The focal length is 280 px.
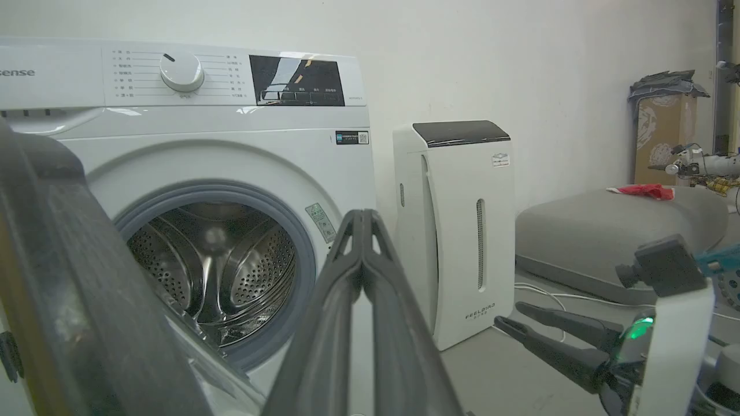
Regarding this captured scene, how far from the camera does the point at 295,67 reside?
475 mm

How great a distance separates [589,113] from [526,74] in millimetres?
651

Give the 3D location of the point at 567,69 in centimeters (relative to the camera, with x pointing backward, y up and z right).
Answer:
(-155.8, 75.7, 115.3)

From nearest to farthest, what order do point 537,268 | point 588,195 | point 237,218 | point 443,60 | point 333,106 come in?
point 333,106 < point 237,218 < point 443,60 < point 537,268 < point 588,195

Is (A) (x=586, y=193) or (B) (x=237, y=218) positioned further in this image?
(A) (x=586, y=193)

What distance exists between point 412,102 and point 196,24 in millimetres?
787

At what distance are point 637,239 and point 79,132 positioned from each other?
1.595m

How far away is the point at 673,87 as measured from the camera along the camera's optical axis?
5.524 feet

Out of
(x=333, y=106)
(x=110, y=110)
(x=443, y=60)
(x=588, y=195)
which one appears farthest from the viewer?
(x=588, y=195)

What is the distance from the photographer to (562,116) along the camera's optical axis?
158.9cm

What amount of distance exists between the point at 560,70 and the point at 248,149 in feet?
5.912

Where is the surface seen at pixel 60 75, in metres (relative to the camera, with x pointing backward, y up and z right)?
(-0.340, 0.162, -0.395)

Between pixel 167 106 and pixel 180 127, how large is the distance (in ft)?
0.108

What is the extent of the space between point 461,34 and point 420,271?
1041mm

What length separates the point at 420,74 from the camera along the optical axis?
3.812 feet

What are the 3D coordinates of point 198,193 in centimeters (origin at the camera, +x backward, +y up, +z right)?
(-42.9, 1.1, -25.7)

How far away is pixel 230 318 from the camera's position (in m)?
0.795

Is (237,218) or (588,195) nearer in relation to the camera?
(237,218)

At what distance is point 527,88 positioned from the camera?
1.437 metres

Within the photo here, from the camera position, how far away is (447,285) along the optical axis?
881 millimetres

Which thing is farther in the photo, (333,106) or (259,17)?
(259,17)

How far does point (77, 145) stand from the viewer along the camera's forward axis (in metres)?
0.351

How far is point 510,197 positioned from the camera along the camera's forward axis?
0.962 meters
